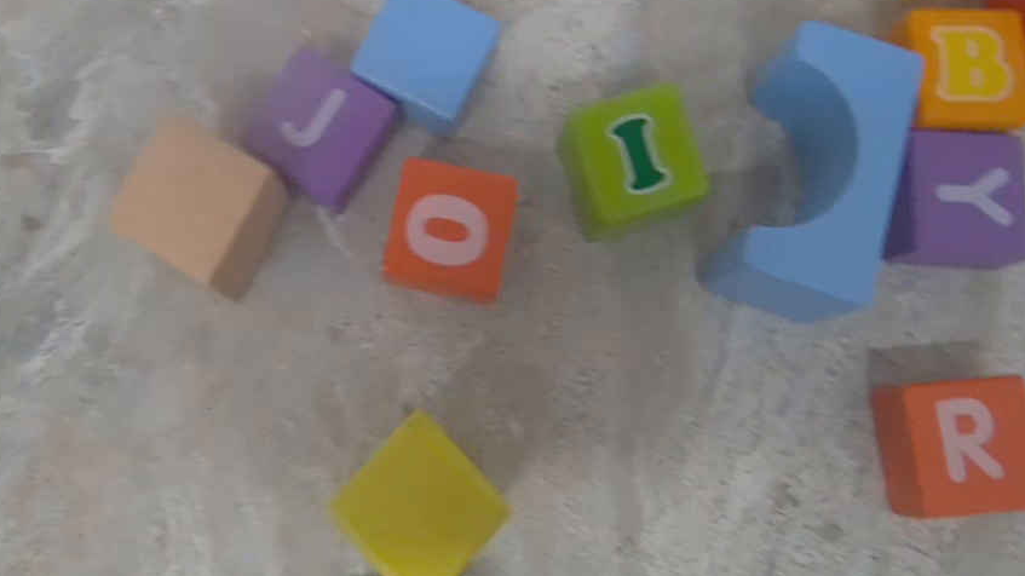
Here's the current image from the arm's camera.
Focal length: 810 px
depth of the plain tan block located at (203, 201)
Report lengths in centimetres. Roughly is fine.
Approx. 19 centimetres
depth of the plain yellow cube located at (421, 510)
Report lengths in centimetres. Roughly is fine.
Approx. 18 centimetres
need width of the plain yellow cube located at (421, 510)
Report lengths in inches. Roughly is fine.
Approx. 1 inch
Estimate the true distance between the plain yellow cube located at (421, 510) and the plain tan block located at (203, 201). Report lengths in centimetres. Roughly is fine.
Approx. 8 centimetres
